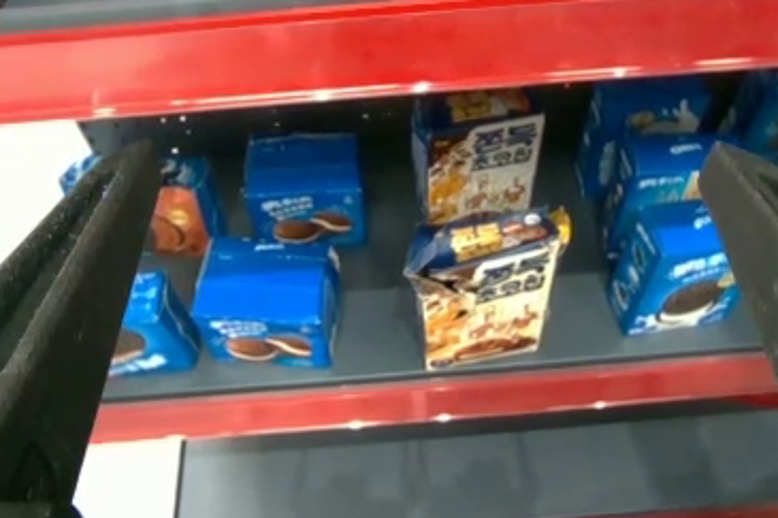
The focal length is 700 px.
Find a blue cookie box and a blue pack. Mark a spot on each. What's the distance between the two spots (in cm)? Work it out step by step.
Blue cookie box: pixel (670, 261), depth ≈ 53.4 cm
Blue pack: pixel (269, 288), depth ≈ 56.2 cm
Difference across the image ≈ 31.3 cm
Depth difference = 56.2 - 53.4 = 2.8 cm
Distance = √(difference across the image² + depth difference²) = √(31.3² + 2.8²) = 31.4 cm
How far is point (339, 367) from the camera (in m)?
0.609
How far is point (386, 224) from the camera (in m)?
0.691
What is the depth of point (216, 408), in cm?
60.2
